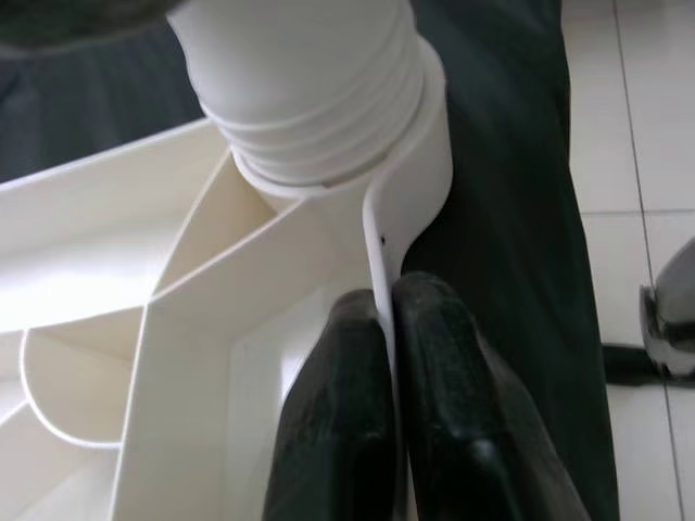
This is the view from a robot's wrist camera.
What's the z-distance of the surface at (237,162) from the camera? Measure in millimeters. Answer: Somewhere near 121 millimeters.
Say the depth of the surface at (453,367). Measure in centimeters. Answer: I'd say 6.1 centimeters.
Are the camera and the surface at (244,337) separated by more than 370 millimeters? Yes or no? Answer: no
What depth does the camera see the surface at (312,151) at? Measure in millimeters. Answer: Its depth is about 100 millimeters.
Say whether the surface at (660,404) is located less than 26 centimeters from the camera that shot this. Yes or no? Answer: no
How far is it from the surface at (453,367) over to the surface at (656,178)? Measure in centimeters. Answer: I get 93.6 centimeters.
